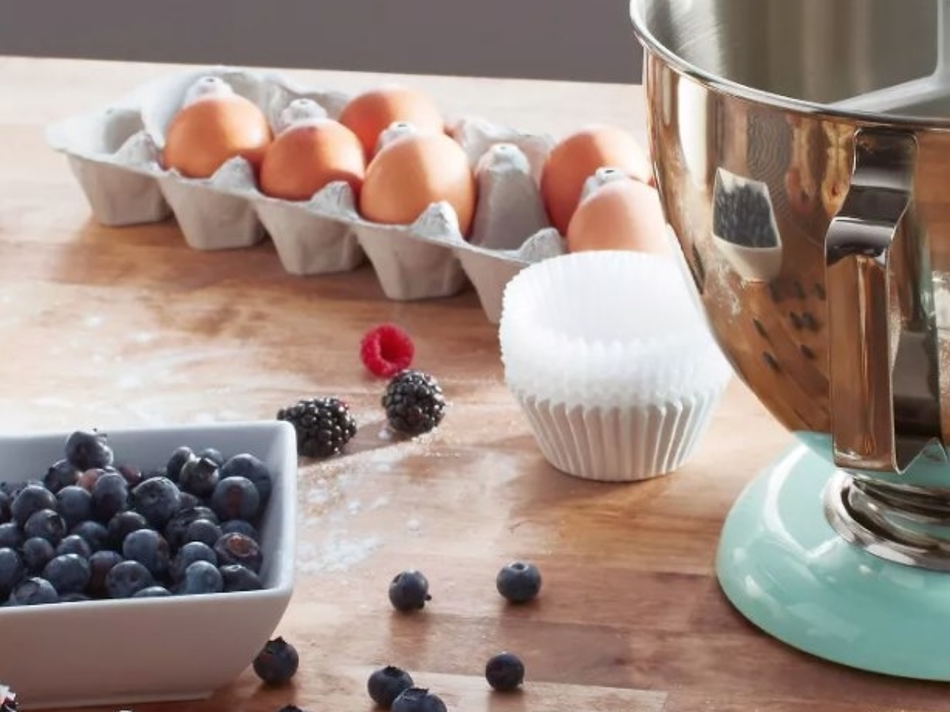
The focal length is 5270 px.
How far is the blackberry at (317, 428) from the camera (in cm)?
174.3
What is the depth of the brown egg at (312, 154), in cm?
188.2
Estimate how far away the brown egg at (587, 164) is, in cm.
188.2
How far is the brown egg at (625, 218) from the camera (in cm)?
184.3
